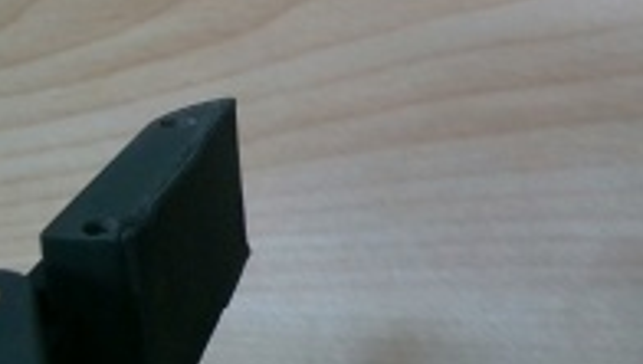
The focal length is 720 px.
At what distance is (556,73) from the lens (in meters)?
0.135

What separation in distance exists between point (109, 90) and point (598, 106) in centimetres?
11.4

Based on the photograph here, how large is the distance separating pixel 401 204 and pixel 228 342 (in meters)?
0.040

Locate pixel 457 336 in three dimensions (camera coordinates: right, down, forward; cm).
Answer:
(2.3, 2.5, 12.0)

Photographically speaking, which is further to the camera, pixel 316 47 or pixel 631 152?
pixel 316 47

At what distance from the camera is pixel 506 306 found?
11.9 centimetres

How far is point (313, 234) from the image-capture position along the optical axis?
0.456 feet

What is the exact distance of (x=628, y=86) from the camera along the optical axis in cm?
12.8

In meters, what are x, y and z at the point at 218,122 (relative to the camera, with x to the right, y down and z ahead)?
(-0.013, -0.008, 0.093)

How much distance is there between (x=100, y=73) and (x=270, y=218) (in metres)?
0.067

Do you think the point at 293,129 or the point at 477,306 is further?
the point at 293,129

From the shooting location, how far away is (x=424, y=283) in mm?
126

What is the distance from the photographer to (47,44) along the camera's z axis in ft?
0.639

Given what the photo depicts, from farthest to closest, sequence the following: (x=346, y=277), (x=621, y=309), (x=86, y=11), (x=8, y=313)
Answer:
(x=86, y=11), (x=346, y=277), (x=621, y=309), (x=8, y=313)

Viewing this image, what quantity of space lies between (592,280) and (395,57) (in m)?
0.063

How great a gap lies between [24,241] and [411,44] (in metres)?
0.093

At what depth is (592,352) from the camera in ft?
0.363

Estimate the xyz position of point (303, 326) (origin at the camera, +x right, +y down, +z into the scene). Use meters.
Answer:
(-0.003, 0.025, 0.131)

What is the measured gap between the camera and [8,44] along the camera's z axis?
20.1 centimetres

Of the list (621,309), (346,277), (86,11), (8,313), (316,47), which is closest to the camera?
(8,313)

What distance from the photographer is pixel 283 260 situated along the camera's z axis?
139 mm

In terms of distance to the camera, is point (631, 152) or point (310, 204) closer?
point (631, 152)

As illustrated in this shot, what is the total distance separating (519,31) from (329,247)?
5.9 cm
